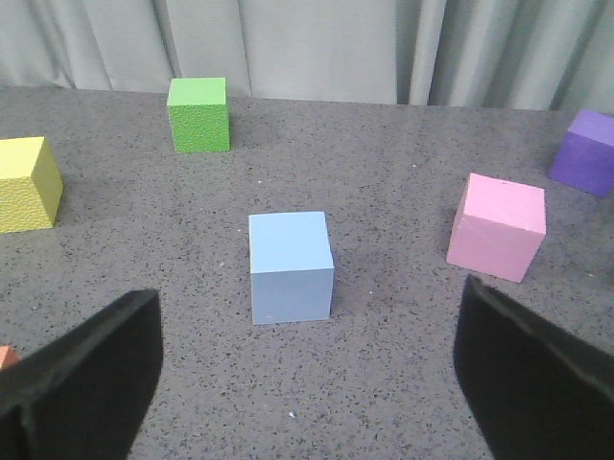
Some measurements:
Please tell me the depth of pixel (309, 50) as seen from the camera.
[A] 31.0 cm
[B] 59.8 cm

[B]

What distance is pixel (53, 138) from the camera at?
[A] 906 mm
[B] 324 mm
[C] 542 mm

[C]

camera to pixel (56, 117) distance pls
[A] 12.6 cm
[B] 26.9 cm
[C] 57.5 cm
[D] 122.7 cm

[C]

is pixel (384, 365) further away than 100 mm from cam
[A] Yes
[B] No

[A]

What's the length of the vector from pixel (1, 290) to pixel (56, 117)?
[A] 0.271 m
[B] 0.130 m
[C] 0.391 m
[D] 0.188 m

[A]

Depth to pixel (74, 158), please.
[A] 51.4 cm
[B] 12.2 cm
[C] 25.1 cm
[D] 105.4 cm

[A]

